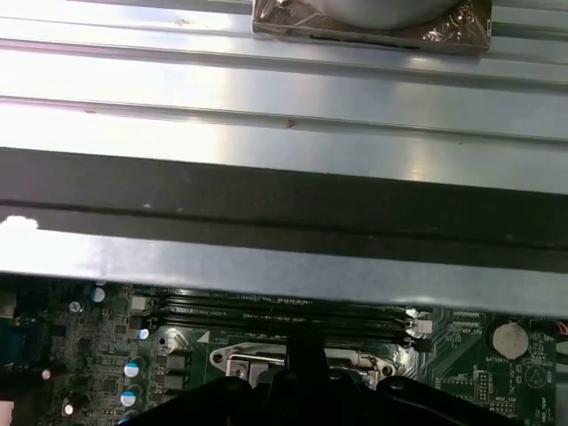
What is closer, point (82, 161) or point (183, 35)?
point (82, 161)

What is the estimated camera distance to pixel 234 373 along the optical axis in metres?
0.19

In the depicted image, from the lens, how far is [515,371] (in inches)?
7.73

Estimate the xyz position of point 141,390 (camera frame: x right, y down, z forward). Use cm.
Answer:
(-7.7, 9.5, 19.1)

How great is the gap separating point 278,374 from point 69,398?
14.4cm

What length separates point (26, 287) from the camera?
183 millimetres

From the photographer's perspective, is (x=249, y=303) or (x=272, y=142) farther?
(x=272, y=142)

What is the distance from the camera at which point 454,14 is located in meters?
0.23

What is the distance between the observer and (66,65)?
0.772 ft

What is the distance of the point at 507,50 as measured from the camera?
240 millimetres

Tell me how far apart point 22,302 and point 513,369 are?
267mm

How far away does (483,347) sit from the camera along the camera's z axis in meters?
0.20

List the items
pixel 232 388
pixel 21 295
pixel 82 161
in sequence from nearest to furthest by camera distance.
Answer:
pixel 82 161 < pixel 232 388 < pixel 21 295

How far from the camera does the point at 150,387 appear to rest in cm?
19.2

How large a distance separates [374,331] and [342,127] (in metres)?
0.13

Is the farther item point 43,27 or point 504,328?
point 43,27

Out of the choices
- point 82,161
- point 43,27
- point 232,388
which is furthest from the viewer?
point 43,27

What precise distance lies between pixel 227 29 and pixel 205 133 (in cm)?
7.3

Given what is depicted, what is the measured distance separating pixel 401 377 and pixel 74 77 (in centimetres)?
26.1

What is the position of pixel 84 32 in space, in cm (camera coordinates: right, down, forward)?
(-13.4, -12.5, 23.6)

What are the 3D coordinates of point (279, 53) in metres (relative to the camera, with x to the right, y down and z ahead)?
(-0.002, -0.111, 0.238)

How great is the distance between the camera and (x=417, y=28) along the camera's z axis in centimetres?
23.2

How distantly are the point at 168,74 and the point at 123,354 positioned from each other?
0.18 meters
